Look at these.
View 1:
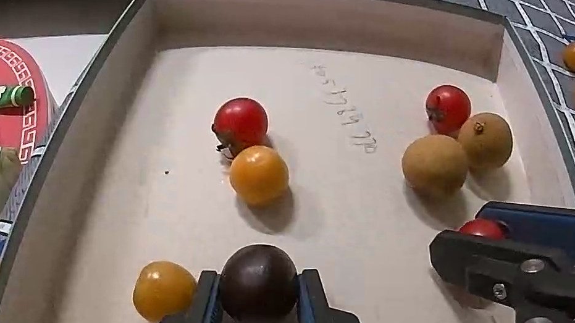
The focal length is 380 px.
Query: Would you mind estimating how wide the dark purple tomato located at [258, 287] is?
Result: 0.9 inches
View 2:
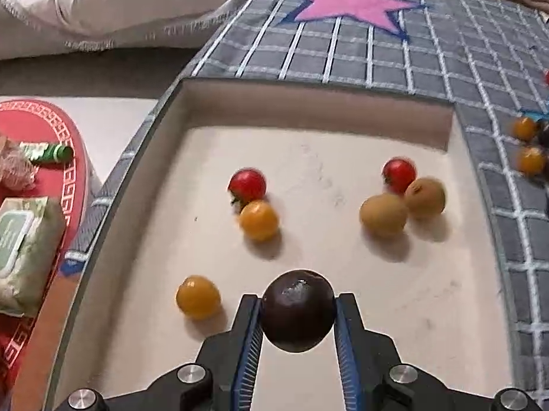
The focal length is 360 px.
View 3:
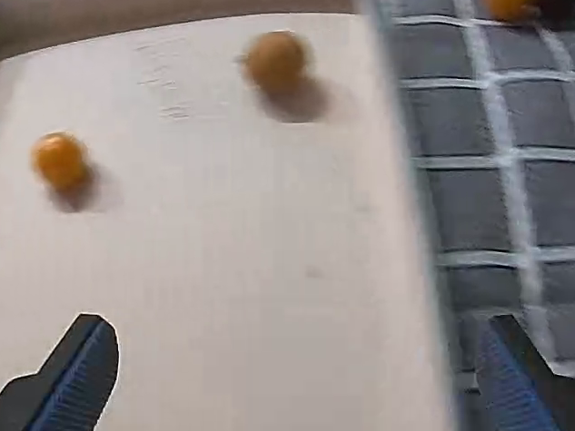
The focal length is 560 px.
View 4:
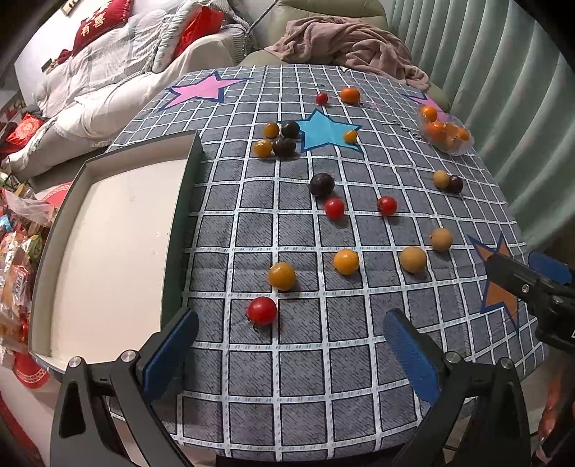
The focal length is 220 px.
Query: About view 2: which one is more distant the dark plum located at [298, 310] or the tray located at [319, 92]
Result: The tray
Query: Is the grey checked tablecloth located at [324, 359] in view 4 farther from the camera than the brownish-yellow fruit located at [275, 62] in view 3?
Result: No
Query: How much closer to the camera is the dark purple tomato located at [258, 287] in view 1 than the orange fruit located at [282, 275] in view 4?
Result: 2.5 inches
